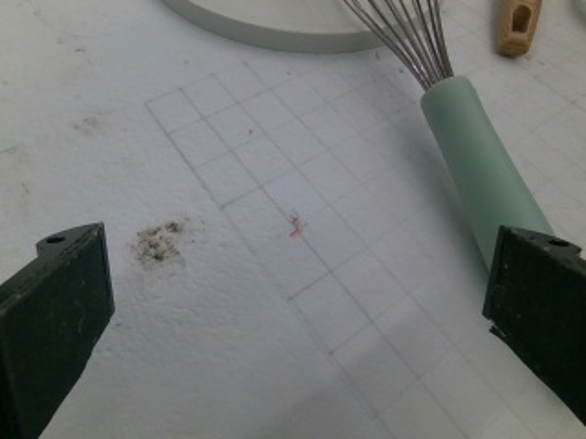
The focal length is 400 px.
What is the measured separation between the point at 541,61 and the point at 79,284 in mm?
276

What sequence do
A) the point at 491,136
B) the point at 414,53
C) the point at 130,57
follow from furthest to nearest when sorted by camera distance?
the point at 414,53
the point at 130,57
the point at 491,136

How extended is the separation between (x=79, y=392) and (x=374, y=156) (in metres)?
0.152

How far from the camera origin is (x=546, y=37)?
26.0 centimetres

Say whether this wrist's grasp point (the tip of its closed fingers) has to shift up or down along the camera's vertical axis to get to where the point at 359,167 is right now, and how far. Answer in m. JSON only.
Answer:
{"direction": "up", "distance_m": 0.030}

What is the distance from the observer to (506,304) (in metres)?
0.094

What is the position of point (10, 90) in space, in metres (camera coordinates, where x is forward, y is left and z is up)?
(0.179, 0.137, 0.063)

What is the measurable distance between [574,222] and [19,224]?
233 millimetres

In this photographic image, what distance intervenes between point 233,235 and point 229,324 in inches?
1.41

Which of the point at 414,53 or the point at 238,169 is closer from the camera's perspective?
the point at 238,169

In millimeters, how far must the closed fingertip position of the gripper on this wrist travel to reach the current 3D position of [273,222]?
50

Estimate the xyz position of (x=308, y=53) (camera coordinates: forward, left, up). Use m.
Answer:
(0.222, -0.008, 0.092)

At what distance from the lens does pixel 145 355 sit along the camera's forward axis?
0.128 metres

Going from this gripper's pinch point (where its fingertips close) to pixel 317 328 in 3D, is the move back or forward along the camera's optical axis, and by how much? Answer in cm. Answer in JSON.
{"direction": "forward", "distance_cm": 2.9}

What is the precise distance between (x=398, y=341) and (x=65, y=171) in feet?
0.489

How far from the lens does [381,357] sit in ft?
0.461

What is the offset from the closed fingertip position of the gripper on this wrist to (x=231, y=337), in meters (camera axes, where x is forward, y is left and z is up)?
(0.023, 0.021, -0.035)

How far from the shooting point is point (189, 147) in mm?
176

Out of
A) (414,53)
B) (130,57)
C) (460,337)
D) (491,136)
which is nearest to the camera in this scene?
(460,337)

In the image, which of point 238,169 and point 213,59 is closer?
point 238,169

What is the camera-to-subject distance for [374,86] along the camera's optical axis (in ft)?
0.705

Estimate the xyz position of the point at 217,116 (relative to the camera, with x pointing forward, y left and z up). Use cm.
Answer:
(18.8, 3.7, 5.0)

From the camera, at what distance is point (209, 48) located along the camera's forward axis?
0.214 m

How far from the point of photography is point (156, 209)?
0.157 meters

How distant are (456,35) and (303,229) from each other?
0.569 ft

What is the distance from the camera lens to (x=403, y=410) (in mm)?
133

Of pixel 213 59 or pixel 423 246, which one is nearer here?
pixel 423 246
